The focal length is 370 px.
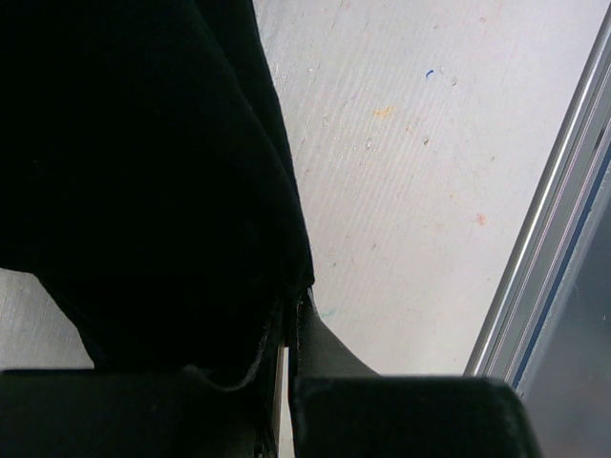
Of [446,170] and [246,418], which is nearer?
[246,418]

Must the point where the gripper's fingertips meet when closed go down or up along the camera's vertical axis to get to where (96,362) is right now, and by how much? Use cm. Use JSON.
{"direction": "down", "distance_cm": 1.8}

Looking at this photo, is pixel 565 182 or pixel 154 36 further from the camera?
pixel 565 182

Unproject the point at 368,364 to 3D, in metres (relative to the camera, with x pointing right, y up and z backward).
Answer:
(0.031, -0.072, -0.201)

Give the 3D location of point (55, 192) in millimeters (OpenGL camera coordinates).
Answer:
(-71, 11, -102)

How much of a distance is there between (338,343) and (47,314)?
0.09 m

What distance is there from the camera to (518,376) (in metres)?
0.29

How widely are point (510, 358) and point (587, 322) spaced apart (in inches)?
4.92

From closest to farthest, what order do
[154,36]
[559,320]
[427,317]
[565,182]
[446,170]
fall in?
1. [154,36]
2. [446,170]
3. [427,317]
4. [565,182]
5. [559,320]

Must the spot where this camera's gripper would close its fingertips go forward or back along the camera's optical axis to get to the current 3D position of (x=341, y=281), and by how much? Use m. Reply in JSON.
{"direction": "forward", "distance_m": 0.026}

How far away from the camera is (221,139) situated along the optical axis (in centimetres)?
11.8

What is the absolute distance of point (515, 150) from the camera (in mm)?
219

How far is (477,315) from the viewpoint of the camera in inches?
9.73

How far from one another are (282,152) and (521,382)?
0.28 metres

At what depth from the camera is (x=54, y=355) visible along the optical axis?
0.12m

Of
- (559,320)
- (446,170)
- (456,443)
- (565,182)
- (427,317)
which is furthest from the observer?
(559,320)

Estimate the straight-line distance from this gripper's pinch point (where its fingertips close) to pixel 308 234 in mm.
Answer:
26

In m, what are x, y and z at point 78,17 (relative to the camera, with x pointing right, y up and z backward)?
(-0.060, 0.055, -0.095)

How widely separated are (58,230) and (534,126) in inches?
9.70

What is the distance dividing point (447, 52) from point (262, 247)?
0.409ft

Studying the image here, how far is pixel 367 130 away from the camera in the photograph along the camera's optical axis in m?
0.16

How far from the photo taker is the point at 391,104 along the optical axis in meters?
0.16

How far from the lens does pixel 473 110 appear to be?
0.19m

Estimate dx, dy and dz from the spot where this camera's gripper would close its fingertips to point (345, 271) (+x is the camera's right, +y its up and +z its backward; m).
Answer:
(0.024, 0.006, -0.025)

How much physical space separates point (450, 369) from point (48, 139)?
0.818 ft

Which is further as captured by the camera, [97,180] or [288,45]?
[288,45]

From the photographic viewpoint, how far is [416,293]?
8.11 inches
